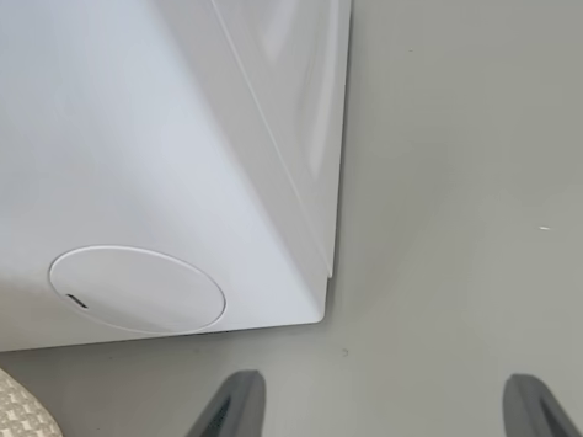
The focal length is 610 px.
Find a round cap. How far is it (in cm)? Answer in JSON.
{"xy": [137, 288], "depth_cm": 39.1}
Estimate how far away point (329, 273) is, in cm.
43.5
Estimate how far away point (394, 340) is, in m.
0.416
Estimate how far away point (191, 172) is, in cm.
29.3
